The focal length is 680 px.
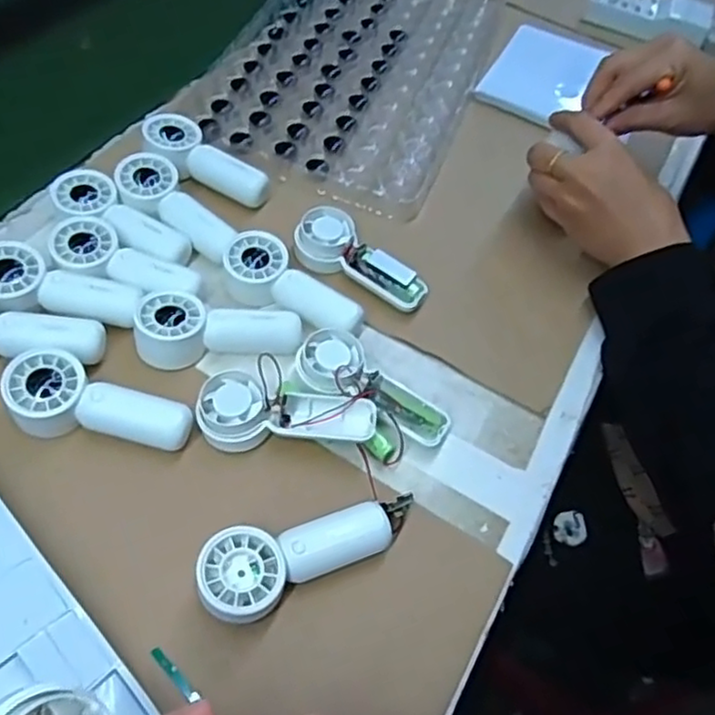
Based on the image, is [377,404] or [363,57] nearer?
[377,404]

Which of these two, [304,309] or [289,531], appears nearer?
[289,531]

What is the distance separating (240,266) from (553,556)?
1.222ft

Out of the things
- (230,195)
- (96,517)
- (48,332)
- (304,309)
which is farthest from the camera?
(230,195)

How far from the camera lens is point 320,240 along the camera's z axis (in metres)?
0.51

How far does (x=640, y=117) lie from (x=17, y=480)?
0.53 metres

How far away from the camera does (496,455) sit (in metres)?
0.46

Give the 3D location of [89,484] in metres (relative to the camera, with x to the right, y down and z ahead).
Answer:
(-0.156, 0.073, 0.386)

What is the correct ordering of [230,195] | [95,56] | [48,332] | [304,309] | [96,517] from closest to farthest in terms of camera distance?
[96,517] < [48,332] < [304,309] < [230,195] < [95,56]

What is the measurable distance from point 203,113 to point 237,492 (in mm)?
353

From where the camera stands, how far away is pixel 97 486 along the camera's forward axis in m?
0.39

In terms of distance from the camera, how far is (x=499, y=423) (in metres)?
0.47

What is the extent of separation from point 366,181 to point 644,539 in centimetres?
37.6

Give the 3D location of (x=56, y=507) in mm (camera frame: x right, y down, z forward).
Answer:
(-168, 84, 370)

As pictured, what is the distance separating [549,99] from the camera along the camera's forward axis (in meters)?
0.68

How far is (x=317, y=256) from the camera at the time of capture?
51.1cm

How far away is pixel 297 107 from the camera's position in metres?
0.62

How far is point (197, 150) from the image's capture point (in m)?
0.54

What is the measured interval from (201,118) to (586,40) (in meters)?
0.44

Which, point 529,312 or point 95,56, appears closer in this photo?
point 529,312

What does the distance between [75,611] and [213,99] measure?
450mm

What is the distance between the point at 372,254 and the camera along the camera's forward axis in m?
0.51

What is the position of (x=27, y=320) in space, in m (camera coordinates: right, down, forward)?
(-0.211, -0.024, 0.424)
